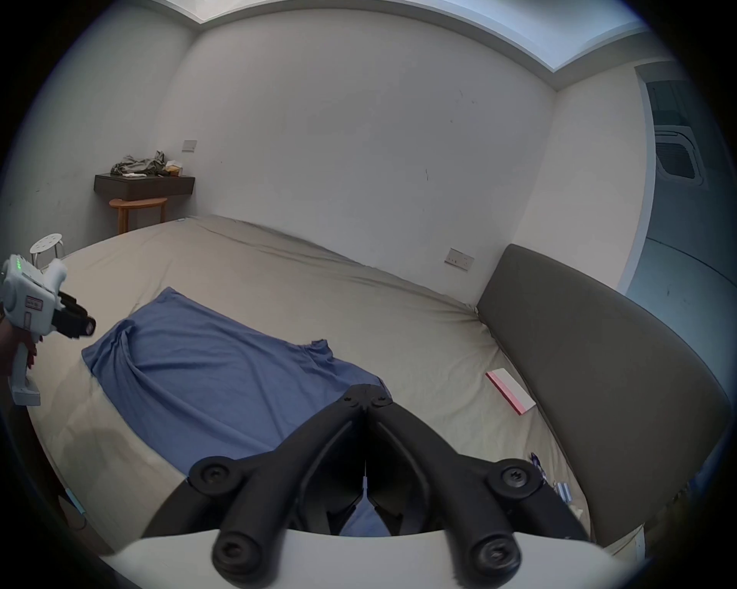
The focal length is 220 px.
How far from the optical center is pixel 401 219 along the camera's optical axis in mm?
1233

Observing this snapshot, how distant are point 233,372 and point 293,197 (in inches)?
45.40

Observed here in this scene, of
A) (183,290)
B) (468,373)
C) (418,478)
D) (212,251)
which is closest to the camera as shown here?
(418,478)

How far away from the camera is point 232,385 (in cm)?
35.4

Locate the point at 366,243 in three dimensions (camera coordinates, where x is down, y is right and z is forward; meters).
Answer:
(-0.313, -0.012, 1.305)

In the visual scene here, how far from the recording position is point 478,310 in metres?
1.30

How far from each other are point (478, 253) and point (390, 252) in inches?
22.48

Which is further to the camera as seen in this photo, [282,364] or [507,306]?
[507,306]

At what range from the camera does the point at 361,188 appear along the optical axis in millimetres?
1179

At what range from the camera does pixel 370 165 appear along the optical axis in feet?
3.68

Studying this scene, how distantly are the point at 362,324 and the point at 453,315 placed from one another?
0.61 m

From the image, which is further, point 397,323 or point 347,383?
point 397,323

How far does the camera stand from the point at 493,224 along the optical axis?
118.3 centimetres

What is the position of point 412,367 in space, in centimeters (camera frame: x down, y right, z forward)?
(21.5, 13.1, 61.5)

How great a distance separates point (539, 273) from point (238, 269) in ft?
4.32

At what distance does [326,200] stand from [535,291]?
4.052ft

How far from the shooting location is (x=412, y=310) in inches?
39.06

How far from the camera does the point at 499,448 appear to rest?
0.40 meters

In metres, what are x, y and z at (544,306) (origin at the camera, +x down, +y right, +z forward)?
(0.049, 0.758, 0.740)

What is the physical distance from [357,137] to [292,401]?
131.7 cm

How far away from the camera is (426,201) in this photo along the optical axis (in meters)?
1.18

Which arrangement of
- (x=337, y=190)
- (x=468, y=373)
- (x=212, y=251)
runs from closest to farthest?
(x=468, y=373) → (x=212, y=251) → (x=337, y=190)

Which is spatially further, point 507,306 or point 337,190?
point 337,190
